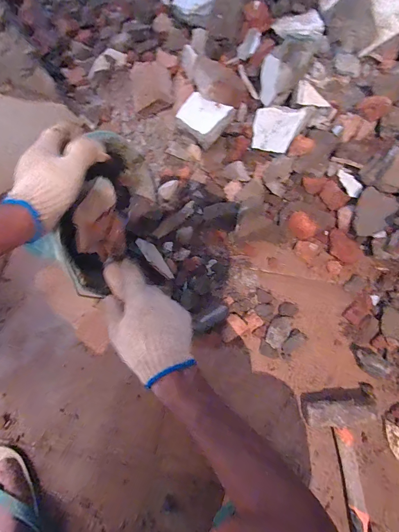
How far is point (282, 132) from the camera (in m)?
0.573
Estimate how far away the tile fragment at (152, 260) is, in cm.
55.6
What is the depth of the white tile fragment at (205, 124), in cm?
60.4
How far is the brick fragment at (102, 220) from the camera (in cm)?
47.2
